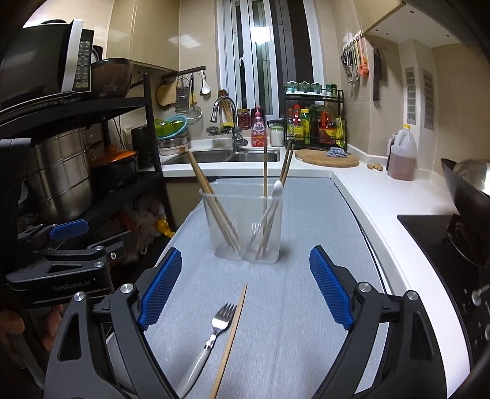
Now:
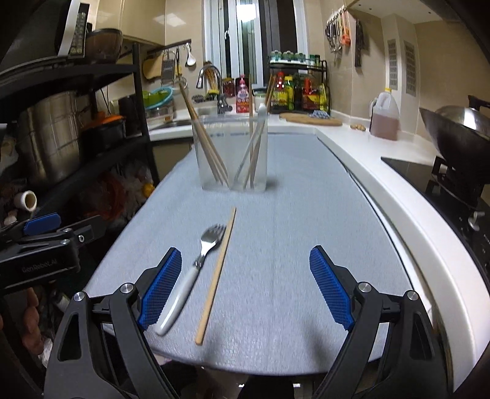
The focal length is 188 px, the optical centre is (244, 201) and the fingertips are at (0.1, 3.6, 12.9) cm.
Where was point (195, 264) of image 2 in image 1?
[206, 346]
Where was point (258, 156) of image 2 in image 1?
[271, 229]
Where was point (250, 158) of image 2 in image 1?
[263, 231]
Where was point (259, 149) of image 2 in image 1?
[272, 222]
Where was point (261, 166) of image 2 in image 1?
[275, 232]
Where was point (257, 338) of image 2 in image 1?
out of view
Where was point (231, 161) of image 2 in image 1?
[243, 222]
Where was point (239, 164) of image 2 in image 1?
[251, 233]
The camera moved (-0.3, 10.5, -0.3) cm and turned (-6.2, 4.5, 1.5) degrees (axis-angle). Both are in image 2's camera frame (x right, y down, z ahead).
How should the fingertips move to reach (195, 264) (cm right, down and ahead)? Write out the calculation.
Same point in image 1: (206, 346)
Lens distortion: too large to triangulate
Estimated depth ≈ 22.9 cm
Right of the camera ≈ -6.4 cm
Down from the camera ≈ 8.2 cm
Offset = (right, down, depth) − fingertips = (-6.4, 8.2, 22.9) − (0.1, 3.6, 12.9) = (-6.5, 4.6, 10.0) cm
If I closed now, would that point be between the fingertips? no
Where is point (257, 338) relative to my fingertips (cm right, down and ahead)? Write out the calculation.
Same point in image 1: out of view, so can't triangulate
Estimated depth ≈ 15.0 cm
Right of the camera ≈ 1.2 cm
Down from the camera ≈ 13.7 cm
Offset = (right, down, depth) − fingertips = (1.2, 13.7, 15.0) − (0.1, 3.6, 12.9) = (1.1, 10.1, 2.1) cm
If I closed now, would that point be between the fingertips? no
